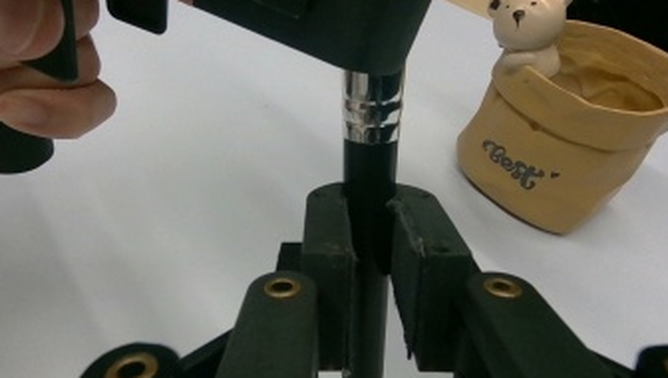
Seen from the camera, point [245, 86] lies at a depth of 309 millimetres.
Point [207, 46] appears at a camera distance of 348 millimetres.
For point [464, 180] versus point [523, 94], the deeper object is point [464, 180].
